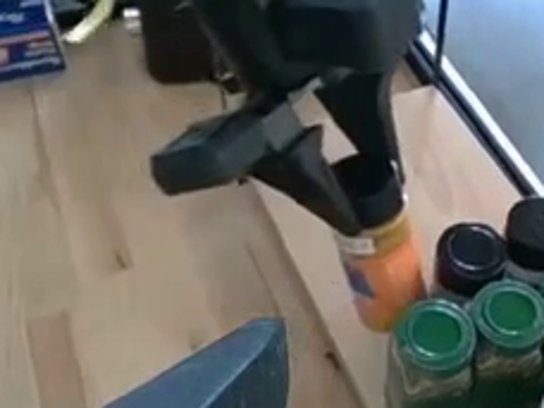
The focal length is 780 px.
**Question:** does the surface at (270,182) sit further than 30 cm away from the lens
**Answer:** Yes

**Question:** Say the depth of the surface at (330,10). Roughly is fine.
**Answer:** 35 cm

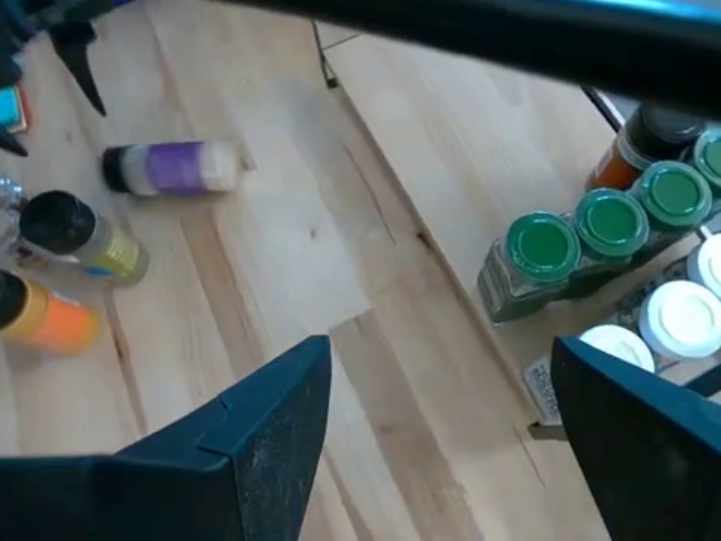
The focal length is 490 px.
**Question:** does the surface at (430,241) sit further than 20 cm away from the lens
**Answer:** Yes

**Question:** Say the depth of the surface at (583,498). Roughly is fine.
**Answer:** 37 cm

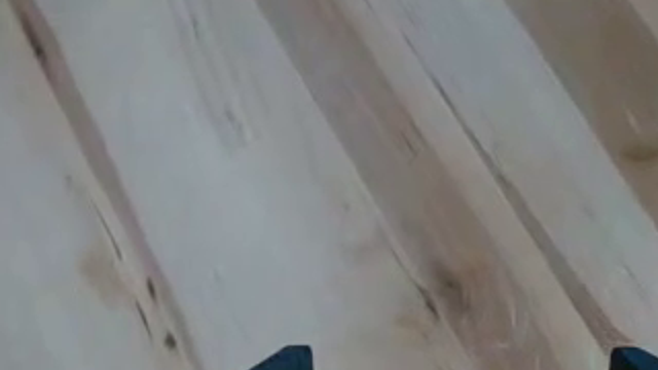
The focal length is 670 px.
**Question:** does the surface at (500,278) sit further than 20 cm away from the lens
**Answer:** Yes

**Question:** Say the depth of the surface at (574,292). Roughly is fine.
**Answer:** 24 cm

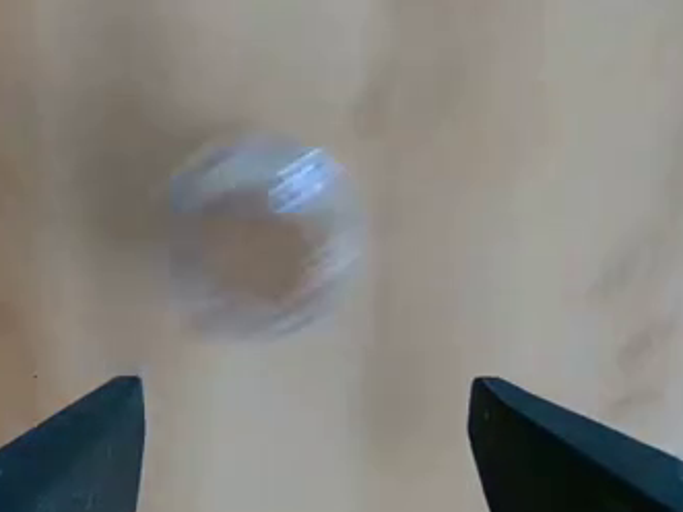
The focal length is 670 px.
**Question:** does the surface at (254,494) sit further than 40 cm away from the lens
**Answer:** No

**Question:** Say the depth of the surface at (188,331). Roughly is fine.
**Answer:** 18 cm

